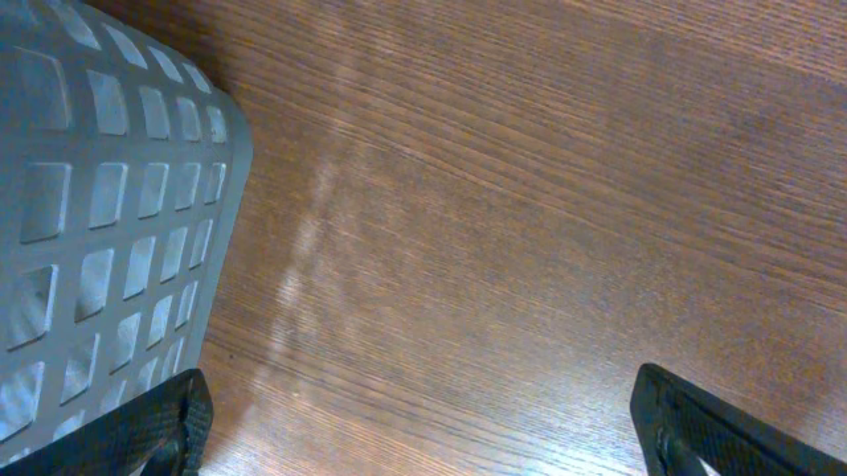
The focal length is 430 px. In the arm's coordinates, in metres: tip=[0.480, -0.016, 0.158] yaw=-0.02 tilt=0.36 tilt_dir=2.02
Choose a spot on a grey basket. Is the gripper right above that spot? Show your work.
Grey basket: pixel (127, 151)
Spot straight below the gripper: (468, 258)
Error right in the image ≈ -0.116 m
Error up in the image ≈ 0.056 m
Image right, in the arm's axes = (cos(yaw), sin(yaw)) = (cos(-0.02), sin(-0.02)) = (1.000, -0.020)
Image up, in the arm's axes = (-sin(yaw), cos(yaw)) = (0.020, 1.000)
Move = error right × image right + error up × image up = -0.116 × (1.000, -0.020) + 0.056 × (0.020, 1.000) = (-0.115, 0.058) m
New position = tip + move = (0.480, -0.016) + (-0.115, 0.058) = (0.365, 0.042) m
Length of the move = √((-0.115)² + 0.058²) = 0.129 m
Lined up (within 0.02 m)? 0.129 ≥ 0.02, so no
